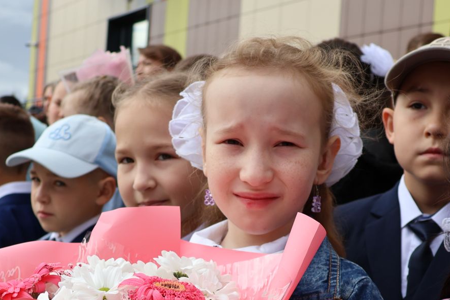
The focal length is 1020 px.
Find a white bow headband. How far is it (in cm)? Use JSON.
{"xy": [193, 130], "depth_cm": 136.9}
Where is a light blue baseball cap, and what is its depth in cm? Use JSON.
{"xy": [72, 148], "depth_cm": 184.1}
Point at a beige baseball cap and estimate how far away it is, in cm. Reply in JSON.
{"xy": [446, 56], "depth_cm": 151.4}
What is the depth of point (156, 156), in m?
1.611
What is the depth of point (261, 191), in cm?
122.1
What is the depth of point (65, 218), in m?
1.878
